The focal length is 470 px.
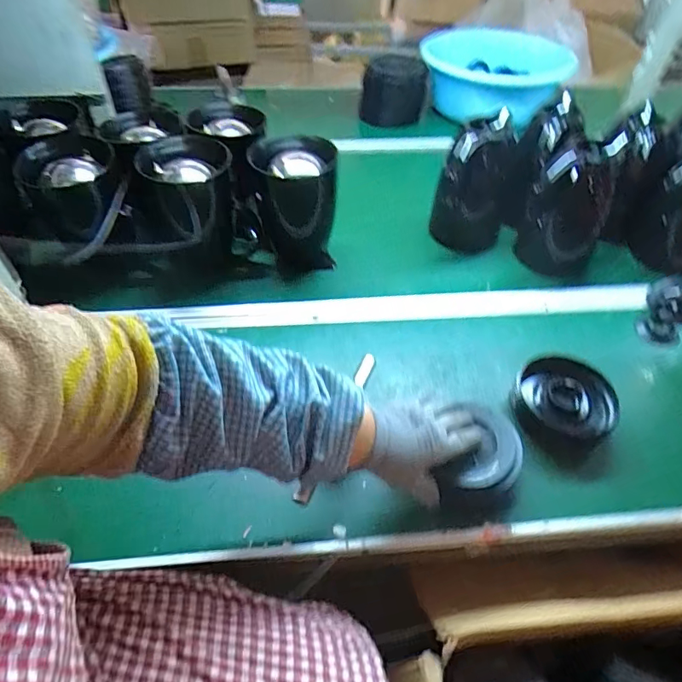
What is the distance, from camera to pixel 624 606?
50.6 cm

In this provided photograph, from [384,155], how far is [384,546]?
834 millimetres

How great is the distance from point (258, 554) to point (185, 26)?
1.58m

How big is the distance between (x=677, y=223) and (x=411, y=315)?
476mm

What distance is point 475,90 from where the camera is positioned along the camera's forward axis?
4.056 ft

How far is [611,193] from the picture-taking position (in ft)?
2.47

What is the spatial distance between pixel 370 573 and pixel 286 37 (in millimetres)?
1926

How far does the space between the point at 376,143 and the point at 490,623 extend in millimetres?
954

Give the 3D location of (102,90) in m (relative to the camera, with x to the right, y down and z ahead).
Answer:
(-0.487, -0.511, 0.970)

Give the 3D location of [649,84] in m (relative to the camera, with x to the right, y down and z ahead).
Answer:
(0.715, -0.594, 1.102)

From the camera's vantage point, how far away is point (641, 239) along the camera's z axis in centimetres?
80.4

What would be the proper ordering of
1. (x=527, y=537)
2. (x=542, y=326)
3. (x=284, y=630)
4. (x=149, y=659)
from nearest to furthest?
1. (x=149, y=659)
2. (x=284, y=630)
3. (x=527, y=537)
4. (x=542, y=326)

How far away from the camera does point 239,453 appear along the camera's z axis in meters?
0.37

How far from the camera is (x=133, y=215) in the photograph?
28.53 inches

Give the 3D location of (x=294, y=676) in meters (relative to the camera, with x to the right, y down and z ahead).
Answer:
(-0.034, 0.246, 0.348)

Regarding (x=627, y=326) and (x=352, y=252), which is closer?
(x=627, y=326)

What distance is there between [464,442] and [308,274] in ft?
1.33

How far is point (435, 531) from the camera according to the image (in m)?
0.52

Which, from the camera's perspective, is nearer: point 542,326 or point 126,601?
point 126,601

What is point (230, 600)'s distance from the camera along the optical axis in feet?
1.32

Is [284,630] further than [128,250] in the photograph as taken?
No

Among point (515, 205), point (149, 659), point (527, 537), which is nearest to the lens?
point (149, 659)

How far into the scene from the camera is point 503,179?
0.82 meters
